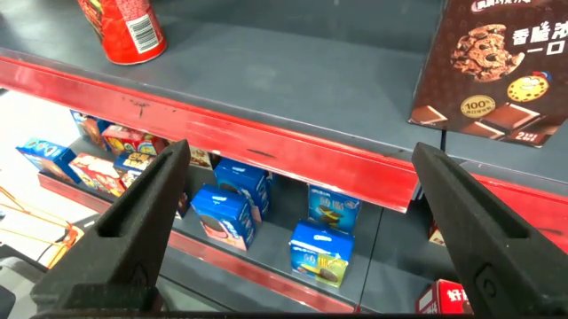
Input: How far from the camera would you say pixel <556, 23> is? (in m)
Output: 0.148 meters
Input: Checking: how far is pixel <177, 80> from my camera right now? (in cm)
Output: 29.3 centimeters
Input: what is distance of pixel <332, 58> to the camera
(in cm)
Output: 29.8 centimeters
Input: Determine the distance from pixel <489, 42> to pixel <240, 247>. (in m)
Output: 0.537 meters
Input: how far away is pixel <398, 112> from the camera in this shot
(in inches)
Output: 9.4 inches
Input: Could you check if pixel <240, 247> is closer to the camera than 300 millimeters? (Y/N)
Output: N
